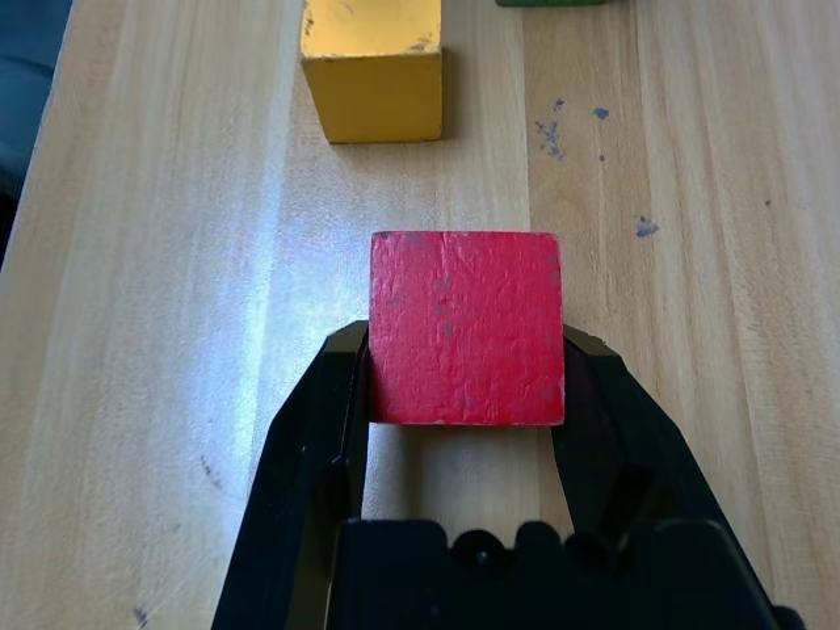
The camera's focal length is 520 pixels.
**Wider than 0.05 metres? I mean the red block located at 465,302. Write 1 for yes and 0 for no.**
0

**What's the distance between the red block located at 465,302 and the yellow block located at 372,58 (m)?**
Around 0.077 metres.

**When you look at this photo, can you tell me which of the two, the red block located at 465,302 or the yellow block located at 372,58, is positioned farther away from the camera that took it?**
The yellow block.

